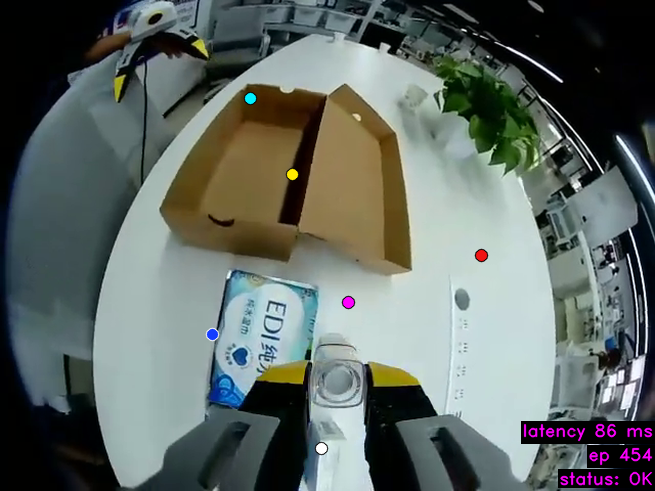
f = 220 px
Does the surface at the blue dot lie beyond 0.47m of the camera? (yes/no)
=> No.
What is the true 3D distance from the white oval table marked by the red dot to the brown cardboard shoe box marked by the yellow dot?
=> Best guess: 0.415m.
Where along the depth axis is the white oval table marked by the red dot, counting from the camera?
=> About 0.401m.
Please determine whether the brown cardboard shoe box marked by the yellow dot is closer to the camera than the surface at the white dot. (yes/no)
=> No.
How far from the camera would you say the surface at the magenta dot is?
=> The surface at the magenta dot sits about 0.282m away.
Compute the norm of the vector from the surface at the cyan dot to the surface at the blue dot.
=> The distance is about 0.391m.
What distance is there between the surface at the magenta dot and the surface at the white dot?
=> About 0.185m, straight-line.
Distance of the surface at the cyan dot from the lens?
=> Roughly 0.282m from the viewpoint.
